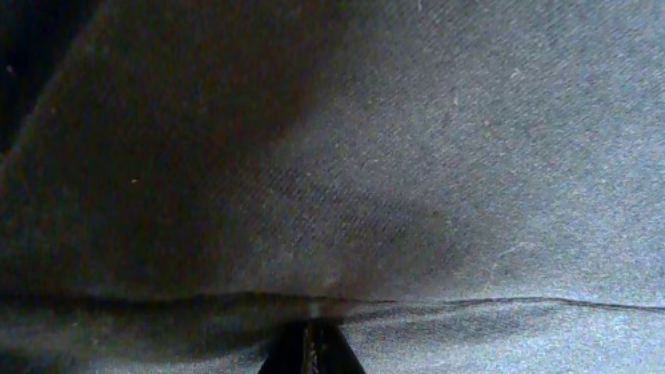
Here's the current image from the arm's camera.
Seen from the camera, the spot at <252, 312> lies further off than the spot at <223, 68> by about 1 inch.
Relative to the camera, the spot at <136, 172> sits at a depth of 3 inches.
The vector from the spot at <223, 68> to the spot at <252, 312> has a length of 2 inches.
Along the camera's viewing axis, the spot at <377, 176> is 3 inches out.
